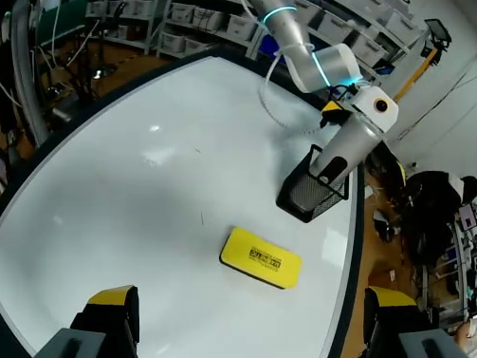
Question: Teleop here, how wide is the yellow eraser at (251, 255) so I can set the jaws? (Unit: centimeters)
Answer: 5.0 centimeters

Question: Depth to the yellow eraser at (251, 255), please. (Unit: centimeters)
Answer: 25.3 centimeters

